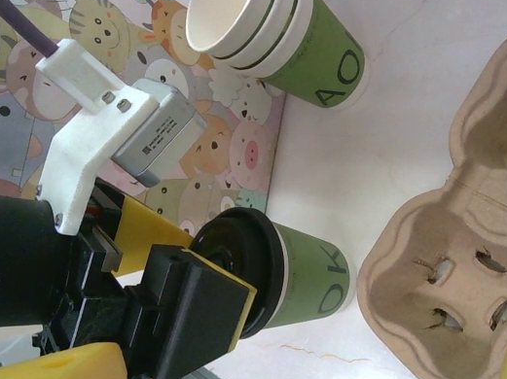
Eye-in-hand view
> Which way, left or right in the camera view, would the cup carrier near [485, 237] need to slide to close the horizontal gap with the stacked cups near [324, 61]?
left
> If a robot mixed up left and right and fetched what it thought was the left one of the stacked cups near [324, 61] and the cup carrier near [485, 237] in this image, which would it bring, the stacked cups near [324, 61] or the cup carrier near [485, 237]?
the cup carrier
